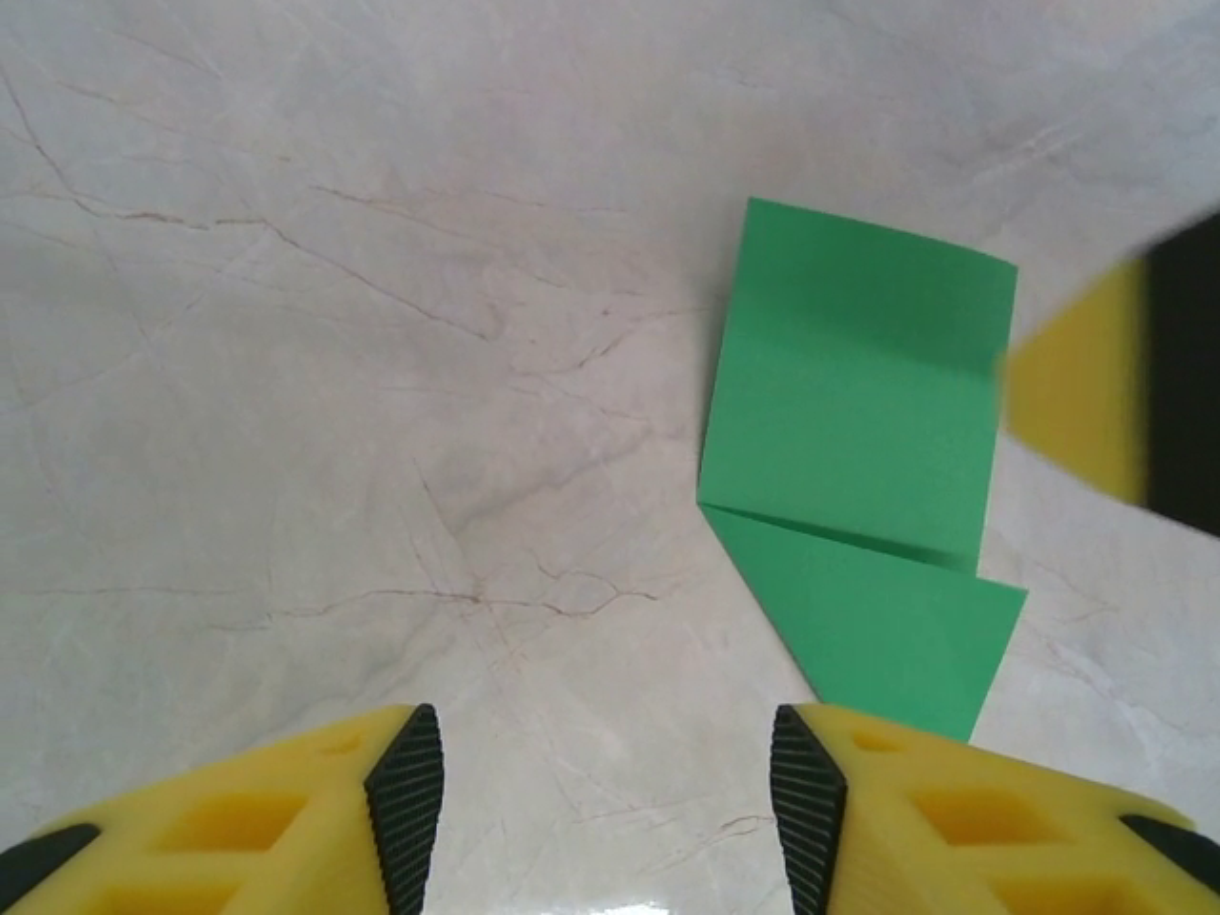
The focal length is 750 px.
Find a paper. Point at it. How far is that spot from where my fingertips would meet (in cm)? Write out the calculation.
Where the fingertips would meet: pixel (605, 743), depth ≈ 9.3 cm
Paper: pixel (845, 475), depth ≈ 22.7 cm
Forward = object depth - fingertip depth = 22.7 - 9.3 = 13.4 cm
Right of the fingertips ≈ 7.4 cm
Down from the fingertips ≈ -3.0 cm
Distance = sqrt(forward^2 + right^2 + down^2) = sqrt(13.4^2 + 7.4^2 + (-3.0)^2) = 15.6 cm
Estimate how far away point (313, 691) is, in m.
0.164
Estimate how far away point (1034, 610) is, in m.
0.285
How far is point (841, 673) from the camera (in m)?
0.226
